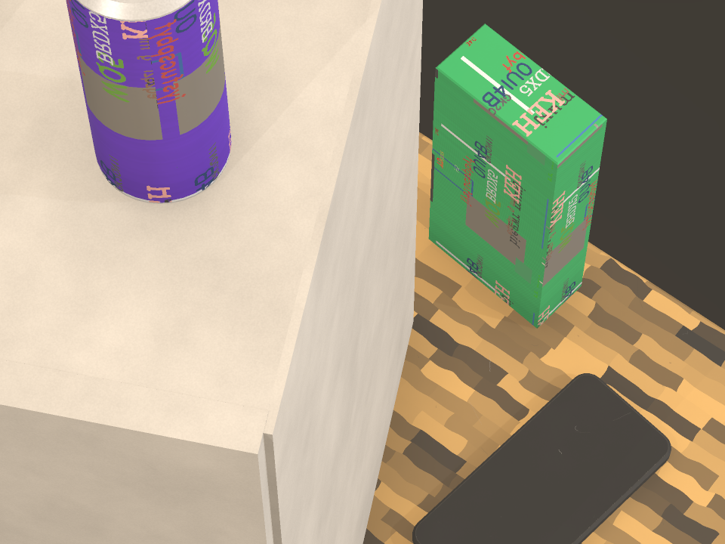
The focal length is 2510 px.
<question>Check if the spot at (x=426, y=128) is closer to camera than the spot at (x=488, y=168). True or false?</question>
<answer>false</answer>
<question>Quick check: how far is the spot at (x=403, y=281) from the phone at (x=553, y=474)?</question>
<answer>Straight line: 0.15 m.</answer>
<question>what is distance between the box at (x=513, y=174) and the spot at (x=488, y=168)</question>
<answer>Around 0.02 m, point to point.</answer>
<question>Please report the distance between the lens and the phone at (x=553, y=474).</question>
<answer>The camera is 1.42 m from the phone at (x=553, y=474).</answer>
